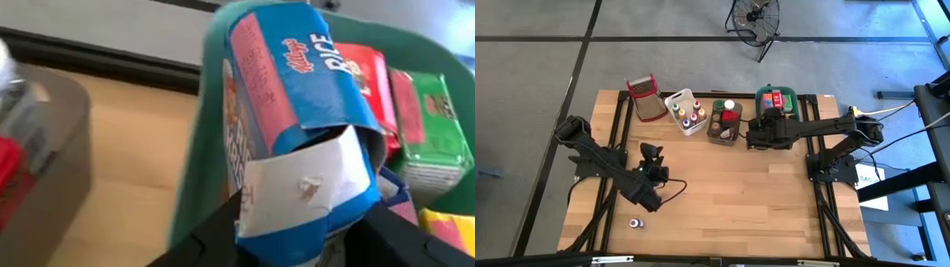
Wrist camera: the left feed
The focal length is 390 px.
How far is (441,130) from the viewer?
0.21 meters

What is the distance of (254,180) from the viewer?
81 millimetres

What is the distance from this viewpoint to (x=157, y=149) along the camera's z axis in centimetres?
32.4

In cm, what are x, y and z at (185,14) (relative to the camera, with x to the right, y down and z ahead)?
(-22.6, -52.6, 174.1)

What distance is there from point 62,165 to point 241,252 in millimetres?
185

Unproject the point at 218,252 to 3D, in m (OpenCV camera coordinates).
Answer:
(-0.003, 0.021, 0.068)

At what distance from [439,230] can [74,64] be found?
316mm

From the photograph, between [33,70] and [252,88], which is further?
[33,70]

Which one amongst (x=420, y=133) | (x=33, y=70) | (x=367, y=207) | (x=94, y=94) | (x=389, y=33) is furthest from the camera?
(x=94, y=94)

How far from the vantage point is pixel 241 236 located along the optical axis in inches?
2.95

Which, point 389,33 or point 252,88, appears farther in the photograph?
point 389,33

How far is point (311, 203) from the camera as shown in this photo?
0.251 ft

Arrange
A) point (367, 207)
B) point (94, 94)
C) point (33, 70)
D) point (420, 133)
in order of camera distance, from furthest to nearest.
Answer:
point (94, 94) → point (33, 70) → point (420, 133) → point (367, 207)

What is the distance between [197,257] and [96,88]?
0.31 metres

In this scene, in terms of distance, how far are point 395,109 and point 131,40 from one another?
151.2 centimetres

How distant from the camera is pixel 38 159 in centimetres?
22.3

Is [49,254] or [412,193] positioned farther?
[49,254]

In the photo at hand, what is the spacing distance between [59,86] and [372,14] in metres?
1.98

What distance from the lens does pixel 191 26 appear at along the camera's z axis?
170.5 centimetres

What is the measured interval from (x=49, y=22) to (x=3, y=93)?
1556 millimetres

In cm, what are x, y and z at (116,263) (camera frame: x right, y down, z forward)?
(-8.1, 8.8, 26.6)

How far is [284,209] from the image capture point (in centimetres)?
7.8

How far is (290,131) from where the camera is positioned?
0.270 ft
